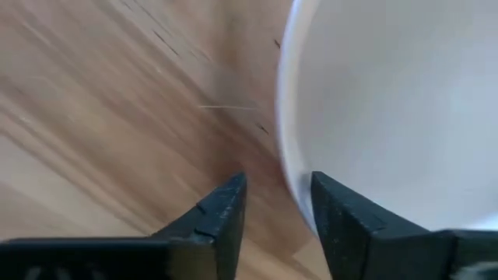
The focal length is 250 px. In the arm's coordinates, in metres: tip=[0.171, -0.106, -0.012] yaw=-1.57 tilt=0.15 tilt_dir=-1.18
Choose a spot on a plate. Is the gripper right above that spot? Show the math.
Plate: pixel (389, 101)
Where the gripper would land: (274, 176)
Gap right in the picture ~ 0.047 m
Gap up in the picture ~ 0.035 m
Picture right, in the arm's axes = (cos(yaw), sin(yaw)) = (cos(-1.57), sin(-1.57)) = (0.001, -1.000)
Picture up, in the arm's axes = (-sin(yaw), cos(yaw)) = (1.000, 0.001)
Move = gap right * picture right + gap up * picture up = 0.047 * (0.001, -1.000) + 0.035 * (1.000, 0.001) = (0.035, -0.047) m
Target = tip + move = (0.171, -0.106) + (0.035, -0.047) = (0.206, -0.153) m
Distance to move = sqrt(0.035**2 + (-0.047)**2) = 0.059 m
Lined up (within 0.02 m)? 0.059 >= 0.02, so no
